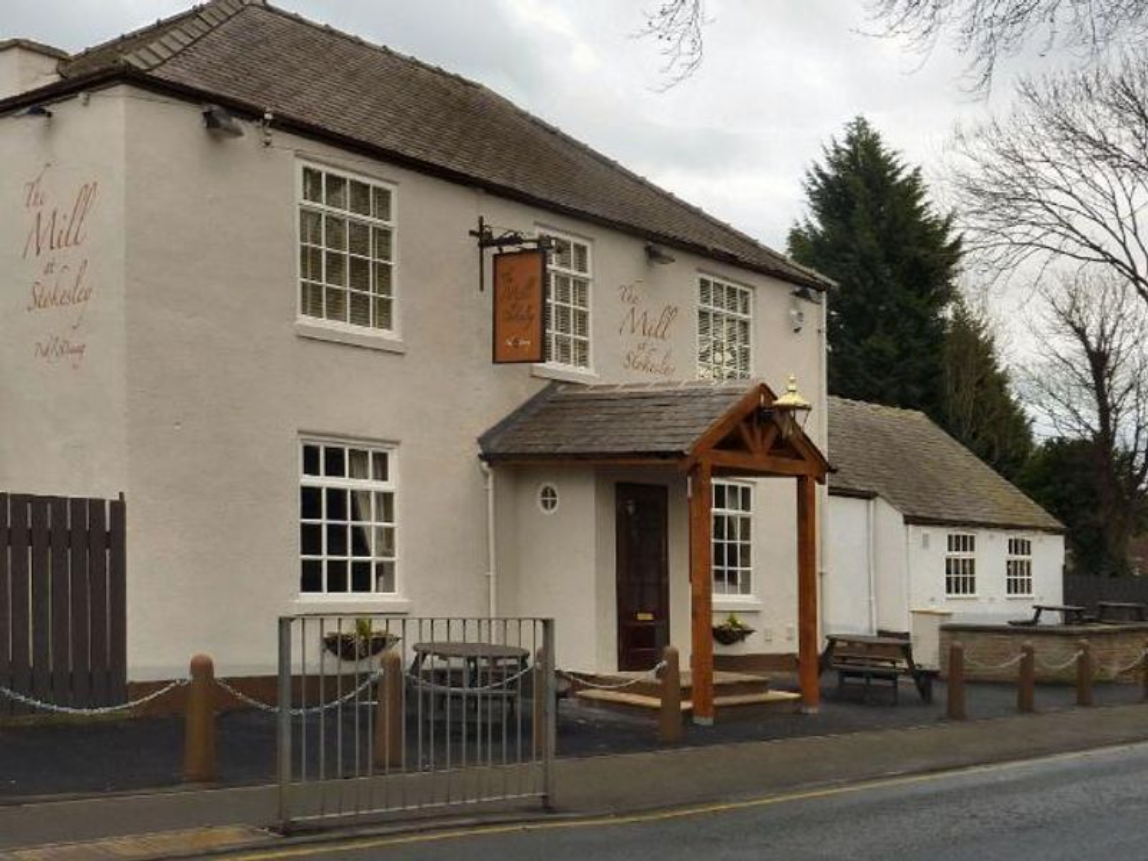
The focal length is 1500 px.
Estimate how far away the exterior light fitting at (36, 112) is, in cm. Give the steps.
Opposite edges: (15, 113), (52, 116)
Real span ≈ 37.0 cm
Apparent span = sqrt((52 - 15)^2 + (116 - 113)^2) = 37 px
Distance from the camera = focal length * real span / apparent span = 1500 * 37.0 / 37 = 1500.0 cm
